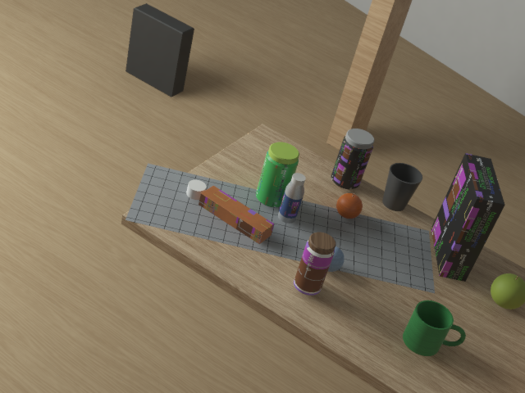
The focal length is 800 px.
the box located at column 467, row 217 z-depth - 1.70 m
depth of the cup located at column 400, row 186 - 1.91 m
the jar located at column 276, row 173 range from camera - 1.81 m
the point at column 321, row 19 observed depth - 4.29 m
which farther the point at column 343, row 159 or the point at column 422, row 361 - The point at column 343, row 159
